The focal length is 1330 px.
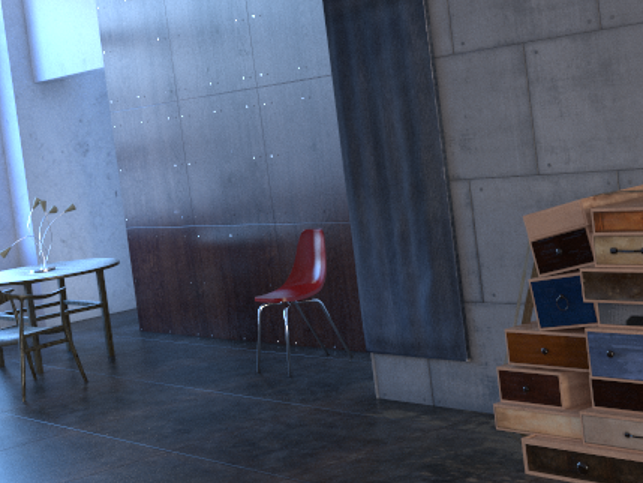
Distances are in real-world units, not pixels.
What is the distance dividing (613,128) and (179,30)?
5.35 meters

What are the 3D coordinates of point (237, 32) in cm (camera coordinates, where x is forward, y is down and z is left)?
(1055, -167, 67)

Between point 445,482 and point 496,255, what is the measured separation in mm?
1521

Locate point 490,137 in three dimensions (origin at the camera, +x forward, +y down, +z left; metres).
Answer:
(7.30, -0.57, -0.91)

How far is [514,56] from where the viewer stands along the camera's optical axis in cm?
708

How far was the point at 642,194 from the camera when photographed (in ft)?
20.5

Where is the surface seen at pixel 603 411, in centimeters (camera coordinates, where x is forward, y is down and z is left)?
(607, 76, -125)

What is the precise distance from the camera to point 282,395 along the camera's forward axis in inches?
346

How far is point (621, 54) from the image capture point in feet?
21.6

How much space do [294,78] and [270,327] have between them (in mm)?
2087

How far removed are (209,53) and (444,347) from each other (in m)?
4.11

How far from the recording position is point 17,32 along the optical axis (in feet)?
43.4

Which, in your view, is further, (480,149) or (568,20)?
(480,149)

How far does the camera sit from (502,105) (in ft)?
23.6

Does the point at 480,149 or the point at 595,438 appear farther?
the point at 480,149

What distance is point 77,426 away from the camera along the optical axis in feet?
28.0

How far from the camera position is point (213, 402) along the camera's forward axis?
8.80 metres

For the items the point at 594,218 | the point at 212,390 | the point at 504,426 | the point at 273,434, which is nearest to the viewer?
the point at 594,218

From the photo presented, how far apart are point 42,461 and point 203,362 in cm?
276

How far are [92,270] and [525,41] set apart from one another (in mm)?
4929

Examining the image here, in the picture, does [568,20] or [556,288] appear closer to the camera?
[556,288]

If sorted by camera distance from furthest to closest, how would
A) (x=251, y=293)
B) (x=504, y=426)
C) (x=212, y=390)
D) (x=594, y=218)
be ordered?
(x=251, y=293), (x=212, y=390), (x=504, y=426), (x=594, y=218)

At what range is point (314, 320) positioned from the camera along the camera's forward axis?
10380 millimetres
